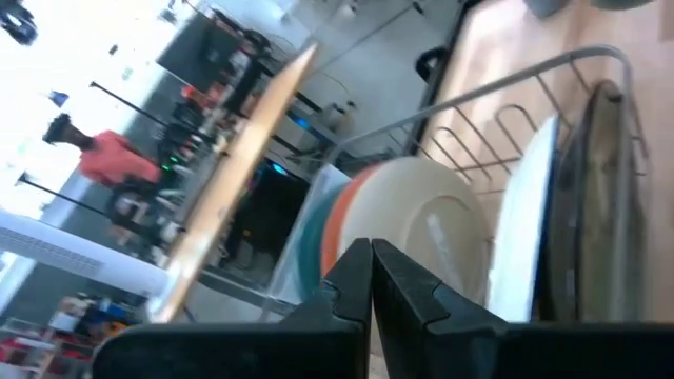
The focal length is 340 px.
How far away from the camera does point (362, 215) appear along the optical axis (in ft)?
0.91

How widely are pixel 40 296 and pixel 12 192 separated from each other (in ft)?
5.64

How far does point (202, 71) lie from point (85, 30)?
72.31 inches

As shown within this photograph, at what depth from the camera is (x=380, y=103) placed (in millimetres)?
2791

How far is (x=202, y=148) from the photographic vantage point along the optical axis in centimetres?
285.7

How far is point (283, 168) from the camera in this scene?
2.77 m

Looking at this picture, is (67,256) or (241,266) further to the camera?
(241,266)

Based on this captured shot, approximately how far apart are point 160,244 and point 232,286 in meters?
0.90

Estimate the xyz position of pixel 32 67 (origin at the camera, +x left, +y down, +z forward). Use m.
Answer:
(3.002, -1.219, 3.295)

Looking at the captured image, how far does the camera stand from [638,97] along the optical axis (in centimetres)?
34.6

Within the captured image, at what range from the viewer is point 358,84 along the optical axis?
3358 mm

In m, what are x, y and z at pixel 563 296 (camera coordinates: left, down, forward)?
(-0.090, 0.042, 0.136)

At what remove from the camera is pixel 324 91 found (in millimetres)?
3681

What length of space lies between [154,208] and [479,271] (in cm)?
268.9

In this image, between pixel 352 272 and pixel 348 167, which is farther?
pixel 348 167

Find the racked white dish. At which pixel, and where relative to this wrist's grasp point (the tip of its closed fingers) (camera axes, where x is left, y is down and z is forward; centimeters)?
(421, 237), offset (-5.8, 1.8, 17.6)

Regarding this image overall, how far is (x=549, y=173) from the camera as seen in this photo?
163mm

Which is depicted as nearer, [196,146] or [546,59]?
[546,59]
